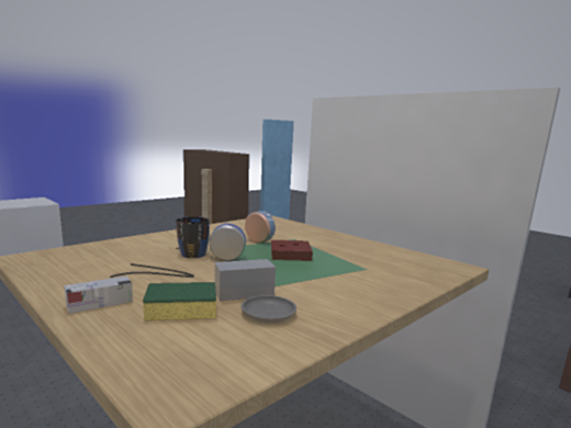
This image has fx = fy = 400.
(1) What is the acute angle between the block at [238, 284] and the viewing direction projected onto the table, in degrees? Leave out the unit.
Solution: 69
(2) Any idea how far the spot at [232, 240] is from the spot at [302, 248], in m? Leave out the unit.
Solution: 0.18
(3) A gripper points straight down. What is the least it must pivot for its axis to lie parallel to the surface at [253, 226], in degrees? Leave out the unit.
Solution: 0
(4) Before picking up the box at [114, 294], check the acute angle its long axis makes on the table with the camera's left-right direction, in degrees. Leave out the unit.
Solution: 35
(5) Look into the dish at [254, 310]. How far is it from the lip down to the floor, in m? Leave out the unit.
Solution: 0.01
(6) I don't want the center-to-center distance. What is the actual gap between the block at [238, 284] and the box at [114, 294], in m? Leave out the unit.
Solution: 0.15
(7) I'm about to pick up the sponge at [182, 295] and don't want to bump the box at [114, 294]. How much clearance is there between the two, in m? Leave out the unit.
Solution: 0.03
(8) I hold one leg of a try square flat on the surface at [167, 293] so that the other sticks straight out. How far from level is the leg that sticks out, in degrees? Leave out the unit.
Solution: 90
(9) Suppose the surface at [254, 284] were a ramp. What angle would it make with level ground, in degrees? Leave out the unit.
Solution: 90
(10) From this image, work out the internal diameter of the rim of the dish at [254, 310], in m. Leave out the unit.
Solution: 0.09
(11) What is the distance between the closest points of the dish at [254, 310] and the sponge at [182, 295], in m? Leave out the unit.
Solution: 0.04
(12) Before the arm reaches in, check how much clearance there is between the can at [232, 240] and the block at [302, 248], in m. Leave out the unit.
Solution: 0.06
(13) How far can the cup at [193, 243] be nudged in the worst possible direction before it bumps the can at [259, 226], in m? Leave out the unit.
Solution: 0.15
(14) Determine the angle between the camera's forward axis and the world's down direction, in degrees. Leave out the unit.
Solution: 79
